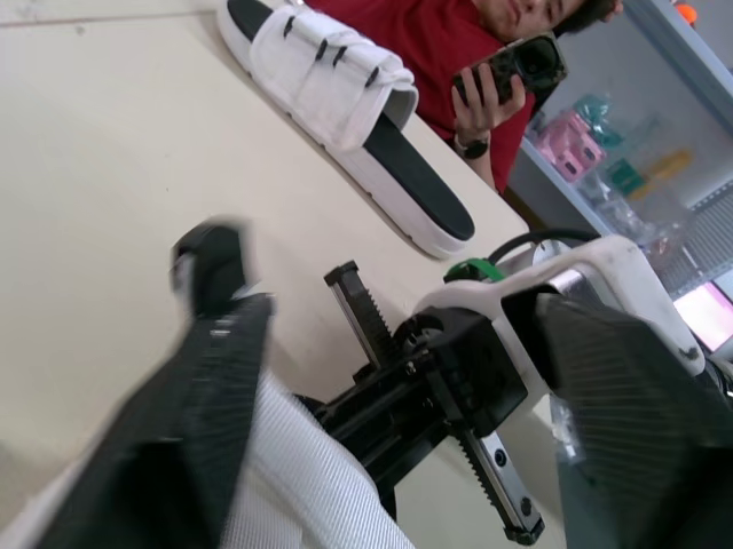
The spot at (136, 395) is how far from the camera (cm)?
6.8 cm
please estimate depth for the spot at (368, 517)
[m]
0.106 m
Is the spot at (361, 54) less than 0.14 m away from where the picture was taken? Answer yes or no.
no
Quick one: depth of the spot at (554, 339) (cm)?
9.7 cm
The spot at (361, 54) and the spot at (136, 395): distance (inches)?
11.5 in
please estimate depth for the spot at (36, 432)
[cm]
11.8 cm
